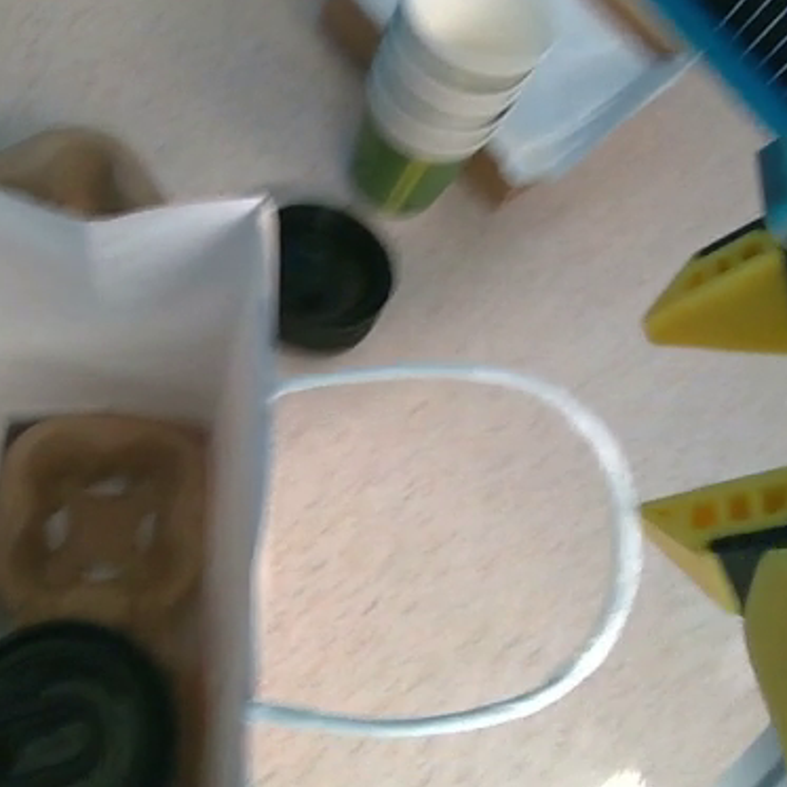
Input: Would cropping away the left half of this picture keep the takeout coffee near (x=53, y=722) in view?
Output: no
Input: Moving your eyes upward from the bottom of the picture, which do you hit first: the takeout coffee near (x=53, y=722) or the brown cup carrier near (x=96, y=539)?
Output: the takeout coffee
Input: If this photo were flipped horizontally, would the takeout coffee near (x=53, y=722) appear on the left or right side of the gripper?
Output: right
